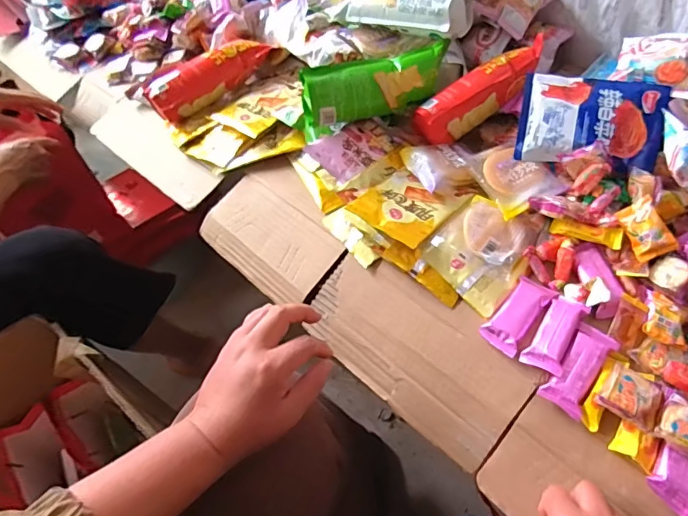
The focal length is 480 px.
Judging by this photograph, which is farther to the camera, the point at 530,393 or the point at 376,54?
the point at 376,54

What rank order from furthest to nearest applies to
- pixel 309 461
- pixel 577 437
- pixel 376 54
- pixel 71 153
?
pixel 71 153
pixel 376 54
pixel 309 461
pixel 577 437

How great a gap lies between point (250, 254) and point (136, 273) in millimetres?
216

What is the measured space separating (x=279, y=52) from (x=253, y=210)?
0.310 metres

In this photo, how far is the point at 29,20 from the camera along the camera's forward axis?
1091 mm

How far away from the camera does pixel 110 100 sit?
0.948 m

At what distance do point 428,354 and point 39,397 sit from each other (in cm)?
61.8

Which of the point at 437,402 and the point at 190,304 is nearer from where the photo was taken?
the point at 437,402

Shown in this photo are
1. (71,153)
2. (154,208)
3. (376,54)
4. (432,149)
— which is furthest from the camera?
(154,208)

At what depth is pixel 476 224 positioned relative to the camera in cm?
55.3

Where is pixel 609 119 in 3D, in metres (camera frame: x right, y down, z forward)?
(0.327, -0.170, 0.532)

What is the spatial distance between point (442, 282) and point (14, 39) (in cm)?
112.8

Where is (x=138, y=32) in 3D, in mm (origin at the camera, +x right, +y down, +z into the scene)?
(-378, -431, 970)

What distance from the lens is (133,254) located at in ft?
3.696

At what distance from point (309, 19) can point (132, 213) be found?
2.083ft

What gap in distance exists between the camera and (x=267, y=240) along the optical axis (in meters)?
0.678

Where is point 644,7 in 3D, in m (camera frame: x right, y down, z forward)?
(0.433, -0.363, 0.608)

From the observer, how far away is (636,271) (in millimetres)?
480

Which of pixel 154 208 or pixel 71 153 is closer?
pixel 71 153

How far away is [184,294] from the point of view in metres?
1.233

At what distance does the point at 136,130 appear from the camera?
2.844 ft

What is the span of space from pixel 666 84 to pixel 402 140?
0.349 metres

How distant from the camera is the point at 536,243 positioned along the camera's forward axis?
1.787 ft
